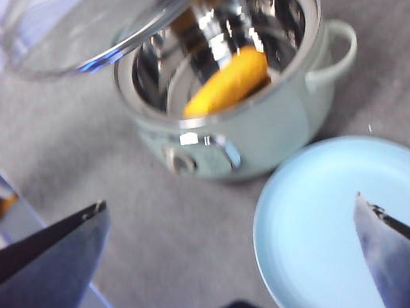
1. How far should the end effector advance along its axis to be level with the corn located at (227, 81)?
11.7 in or so.
2. So if I just push forward from here, do I pass within 1 in of the corn located at (227, 81)? Reply YES or NO.
YES
